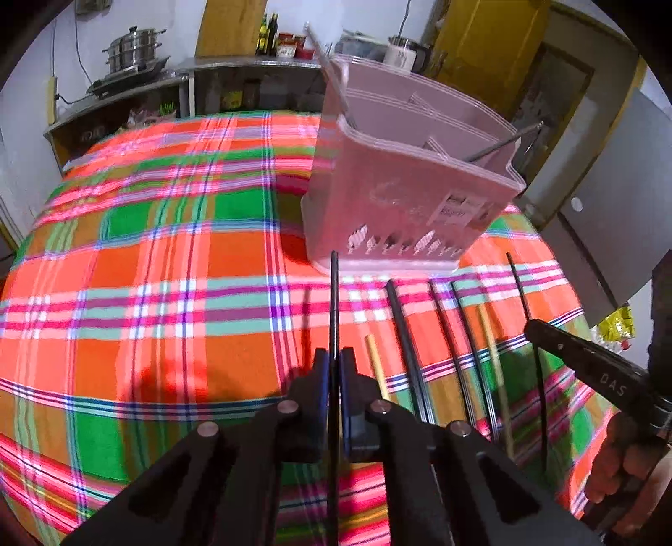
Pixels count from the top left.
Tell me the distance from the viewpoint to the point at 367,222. 0.158 m
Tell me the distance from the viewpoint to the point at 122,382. 0.112 m
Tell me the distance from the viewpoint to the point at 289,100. 1.110 m
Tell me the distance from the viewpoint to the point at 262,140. 0.299 m
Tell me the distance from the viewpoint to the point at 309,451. 0.064 m
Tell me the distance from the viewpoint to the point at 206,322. 0.148 m
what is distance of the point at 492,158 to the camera 0.163 m
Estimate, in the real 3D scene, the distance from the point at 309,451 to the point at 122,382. 0.132 m
